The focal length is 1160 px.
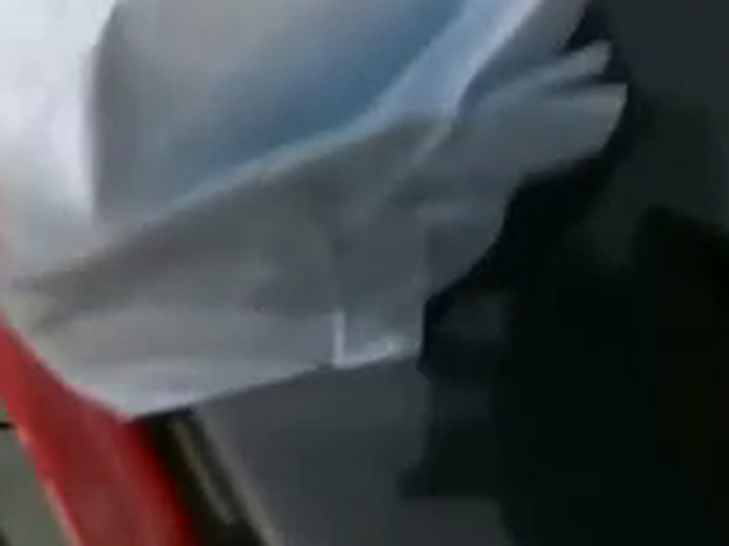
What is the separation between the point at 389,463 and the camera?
184 millimetres

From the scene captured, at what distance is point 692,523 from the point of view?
185mm

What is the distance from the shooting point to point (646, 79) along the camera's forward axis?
8.13 inches

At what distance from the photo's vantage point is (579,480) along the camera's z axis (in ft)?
0.610

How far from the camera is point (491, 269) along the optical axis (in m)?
0.194

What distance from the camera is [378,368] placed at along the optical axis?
0.615ft

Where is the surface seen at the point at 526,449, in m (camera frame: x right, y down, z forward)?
(0.023, 0.027, 0.187)

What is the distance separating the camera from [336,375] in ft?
0.611

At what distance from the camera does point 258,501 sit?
0.180m

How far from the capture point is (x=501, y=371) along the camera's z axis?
0.623 ft
